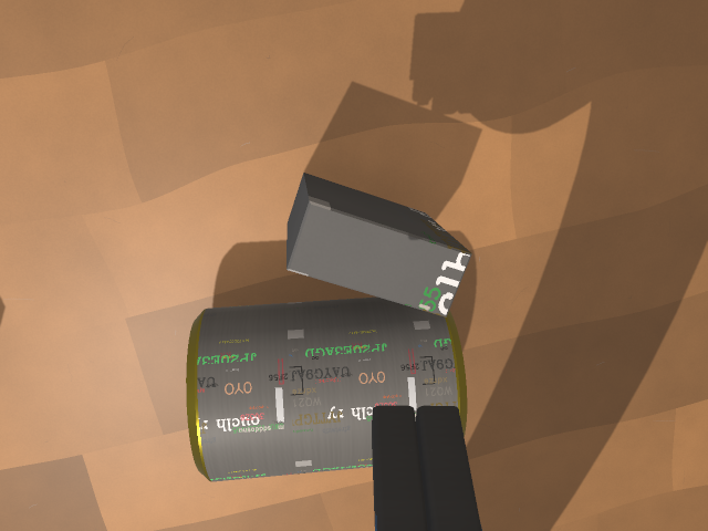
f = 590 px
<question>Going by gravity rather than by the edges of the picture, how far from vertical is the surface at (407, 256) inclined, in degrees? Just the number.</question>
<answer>90</answer>
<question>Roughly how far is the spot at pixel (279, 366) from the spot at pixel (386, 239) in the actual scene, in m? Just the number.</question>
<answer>0.067</answer>
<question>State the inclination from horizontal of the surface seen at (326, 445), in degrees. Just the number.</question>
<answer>13</answer>
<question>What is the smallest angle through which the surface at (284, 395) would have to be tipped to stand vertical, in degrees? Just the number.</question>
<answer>67</answer>
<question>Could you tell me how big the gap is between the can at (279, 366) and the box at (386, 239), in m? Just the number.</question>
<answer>0.007</answer>
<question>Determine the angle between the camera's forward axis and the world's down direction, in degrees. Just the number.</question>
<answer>17</answer>
